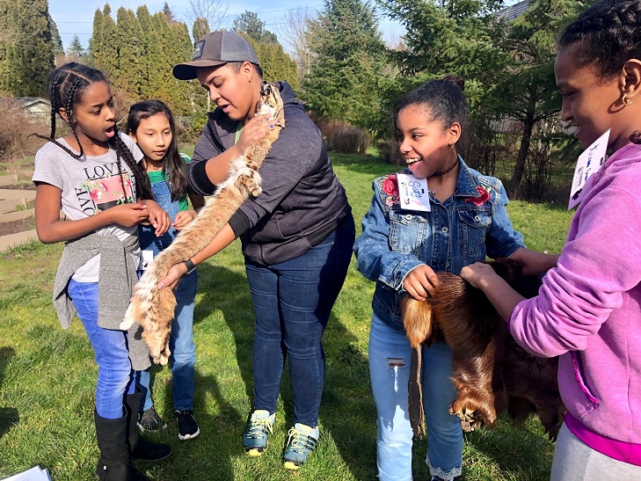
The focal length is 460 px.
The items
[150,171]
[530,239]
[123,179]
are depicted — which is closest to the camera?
[123,179]

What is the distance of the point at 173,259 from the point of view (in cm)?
188

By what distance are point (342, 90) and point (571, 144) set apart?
1851 cm

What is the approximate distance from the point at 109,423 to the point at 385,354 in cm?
148

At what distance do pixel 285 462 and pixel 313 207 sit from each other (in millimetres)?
1577

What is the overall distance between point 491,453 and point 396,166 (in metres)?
14.7

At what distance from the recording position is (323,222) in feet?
8.73

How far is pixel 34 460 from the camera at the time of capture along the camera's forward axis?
2830 millimetres

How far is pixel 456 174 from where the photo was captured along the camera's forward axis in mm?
2163

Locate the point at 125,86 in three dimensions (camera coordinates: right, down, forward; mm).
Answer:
(-9915, -7817, 23524)

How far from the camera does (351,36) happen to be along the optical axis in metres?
29.3

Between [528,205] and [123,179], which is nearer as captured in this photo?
[123,179]

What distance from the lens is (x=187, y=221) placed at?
2608 millimetres

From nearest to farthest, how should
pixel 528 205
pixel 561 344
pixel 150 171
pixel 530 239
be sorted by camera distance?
pixel 561 344 < pixel 150 171 < pixel 530 239 < pixel 528 205

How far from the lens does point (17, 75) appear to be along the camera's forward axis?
26.4 m

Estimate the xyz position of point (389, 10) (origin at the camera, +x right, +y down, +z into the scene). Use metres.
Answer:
(2.03, -6.73, 13.57)

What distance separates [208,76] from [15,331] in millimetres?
3627

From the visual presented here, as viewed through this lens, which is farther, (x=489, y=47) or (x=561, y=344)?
(x=489, y=47)

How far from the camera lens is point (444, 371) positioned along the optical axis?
2123 millimetres

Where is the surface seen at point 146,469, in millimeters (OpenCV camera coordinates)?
(-1059, 1390, 2817)

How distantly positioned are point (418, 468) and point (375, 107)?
1407 centimetres

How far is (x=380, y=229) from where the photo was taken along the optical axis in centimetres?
210

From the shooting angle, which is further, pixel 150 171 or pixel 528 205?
pixel 528 205
